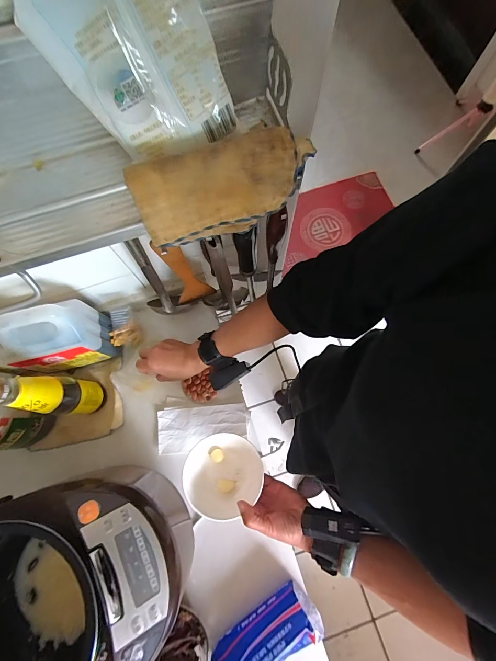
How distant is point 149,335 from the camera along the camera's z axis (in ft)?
2.14

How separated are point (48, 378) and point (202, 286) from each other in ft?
0.94

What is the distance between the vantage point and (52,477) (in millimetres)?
565

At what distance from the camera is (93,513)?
0.37 metres

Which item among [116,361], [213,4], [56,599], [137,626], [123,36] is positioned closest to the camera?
[123,36]

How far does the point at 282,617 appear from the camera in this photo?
1.569 ft

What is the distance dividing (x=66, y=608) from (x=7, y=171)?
60.1cm

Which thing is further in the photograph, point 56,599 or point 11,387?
point 56,599

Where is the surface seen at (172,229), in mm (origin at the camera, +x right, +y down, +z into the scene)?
(-60, -81, 241)

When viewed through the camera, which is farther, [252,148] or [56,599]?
[56,599]

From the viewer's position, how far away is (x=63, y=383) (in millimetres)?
502

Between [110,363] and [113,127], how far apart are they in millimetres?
494

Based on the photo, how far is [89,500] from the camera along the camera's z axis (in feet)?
1.22

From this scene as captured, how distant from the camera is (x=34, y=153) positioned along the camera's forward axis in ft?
0.89

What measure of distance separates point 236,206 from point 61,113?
0.16 m

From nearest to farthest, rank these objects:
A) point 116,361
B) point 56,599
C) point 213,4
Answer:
point 213,4 < point 56,599 < point 116,361

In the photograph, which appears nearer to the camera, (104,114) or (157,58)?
(157,58)

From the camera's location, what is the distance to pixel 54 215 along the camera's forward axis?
268 millimetres

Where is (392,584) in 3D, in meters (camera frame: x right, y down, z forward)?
(0.166, 0.291, 0.347)

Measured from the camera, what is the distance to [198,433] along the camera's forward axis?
590 mm

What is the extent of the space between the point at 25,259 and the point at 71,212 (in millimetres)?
56

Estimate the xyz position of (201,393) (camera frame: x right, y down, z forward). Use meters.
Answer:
(-0.093, 0.127, 0.608)

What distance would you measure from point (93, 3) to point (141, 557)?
504 mm
